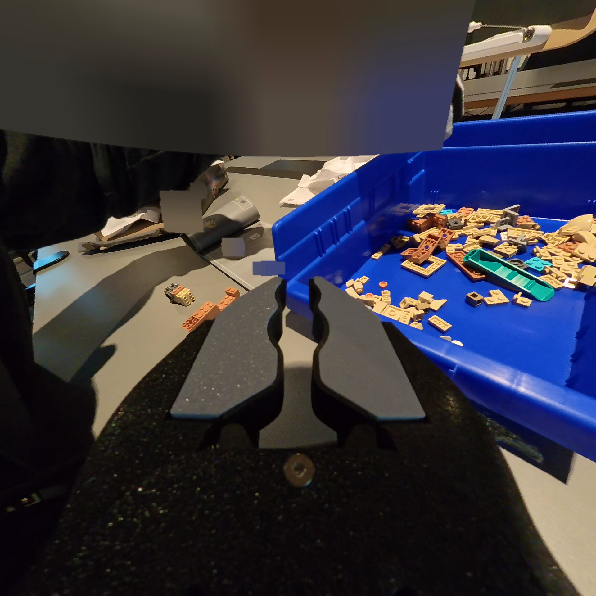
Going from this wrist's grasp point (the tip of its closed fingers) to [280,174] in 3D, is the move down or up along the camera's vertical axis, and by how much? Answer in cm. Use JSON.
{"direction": "up", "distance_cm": 32.3}

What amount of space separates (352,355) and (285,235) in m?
0.14

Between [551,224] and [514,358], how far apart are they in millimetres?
203

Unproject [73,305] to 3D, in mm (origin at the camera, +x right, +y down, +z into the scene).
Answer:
(-345, 12, 384)

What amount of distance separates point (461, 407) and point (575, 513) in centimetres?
12.9

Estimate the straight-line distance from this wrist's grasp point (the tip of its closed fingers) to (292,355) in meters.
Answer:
0.10

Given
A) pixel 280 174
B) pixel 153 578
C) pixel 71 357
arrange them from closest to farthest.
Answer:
pixel 153 578 < pixel 71 357 < pixel 280 174

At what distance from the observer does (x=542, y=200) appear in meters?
0.28

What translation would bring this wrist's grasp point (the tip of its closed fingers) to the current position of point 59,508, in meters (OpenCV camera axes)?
(-0.164, 0.154, 0.028)

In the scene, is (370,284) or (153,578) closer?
(153,578)

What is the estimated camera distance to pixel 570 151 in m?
0.25

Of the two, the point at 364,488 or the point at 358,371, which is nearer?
the point at 364,488

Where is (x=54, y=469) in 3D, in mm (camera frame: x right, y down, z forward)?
(-186, 131, 191)

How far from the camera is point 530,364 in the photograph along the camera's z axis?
172 mm

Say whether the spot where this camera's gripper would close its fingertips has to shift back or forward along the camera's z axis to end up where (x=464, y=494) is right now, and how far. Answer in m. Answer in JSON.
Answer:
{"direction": "back", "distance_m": 0.097}

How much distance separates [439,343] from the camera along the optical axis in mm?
145

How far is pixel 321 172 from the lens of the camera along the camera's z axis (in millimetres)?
421

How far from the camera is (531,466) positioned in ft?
0.45

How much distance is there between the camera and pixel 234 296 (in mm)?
296

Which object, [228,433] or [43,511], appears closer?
[228,433]

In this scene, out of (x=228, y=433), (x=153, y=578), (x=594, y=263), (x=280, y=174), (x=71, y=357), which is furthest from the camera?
(x=280, y=174)

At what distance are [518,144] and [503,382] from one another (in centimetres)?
29.2

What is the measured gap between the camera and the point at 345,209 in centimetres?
24.6

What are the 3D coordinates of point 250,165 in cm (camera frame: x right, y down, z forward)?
(-16.2, -44.9, 84.5)

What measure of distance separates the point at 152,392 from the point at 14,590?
0.21m

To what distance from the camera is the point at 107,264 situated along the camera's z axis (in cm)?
47.6

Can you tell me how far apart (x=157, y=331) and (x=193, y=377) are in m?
0.26
